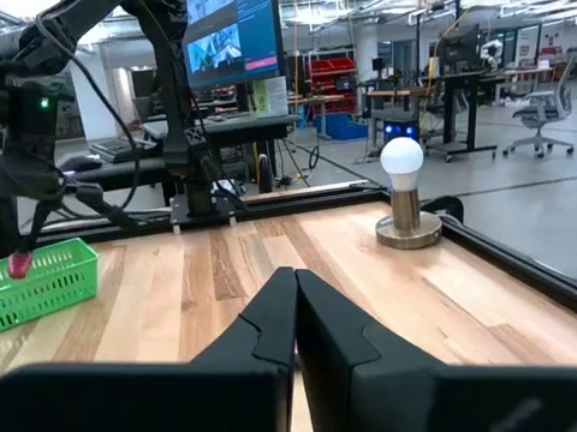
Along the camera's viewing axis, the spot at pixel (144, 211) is 0.808 metres out.
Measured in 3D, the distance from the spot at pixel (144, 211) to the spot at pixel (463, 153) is 4.560 metres.
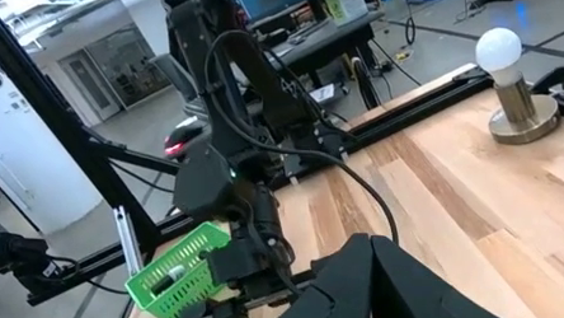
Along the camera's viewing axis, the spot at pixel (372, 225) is 0.555 metres out.
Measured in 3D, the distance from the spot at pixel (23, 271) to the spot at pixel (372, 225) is 0.711 metres.
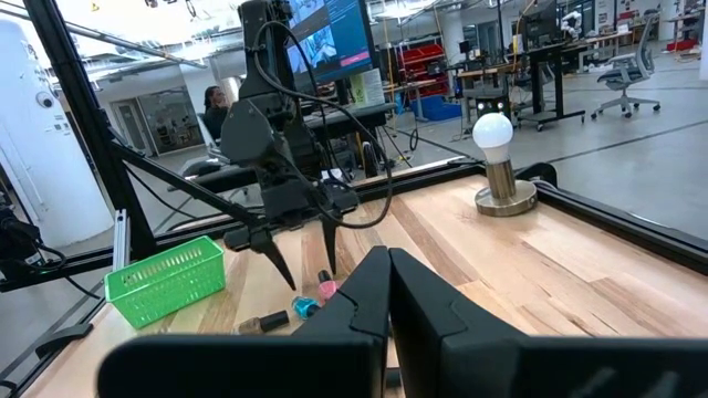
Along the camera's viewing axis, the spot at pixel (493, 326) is 0.059 metres out.
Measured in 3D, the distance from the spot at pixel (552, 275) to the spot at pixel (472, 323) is 0.398 metres.
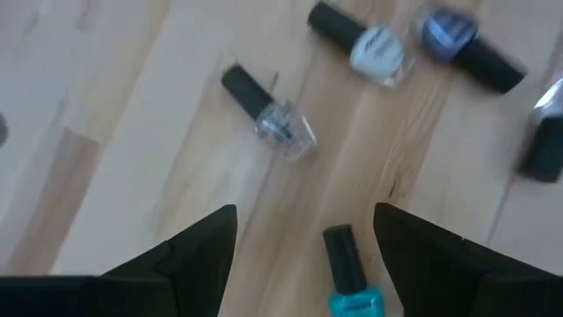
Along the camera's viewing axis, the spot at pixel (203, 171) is 0.167 metres out.
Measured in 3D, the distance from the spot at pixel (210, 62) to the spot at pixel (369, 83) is 0.096 metres.
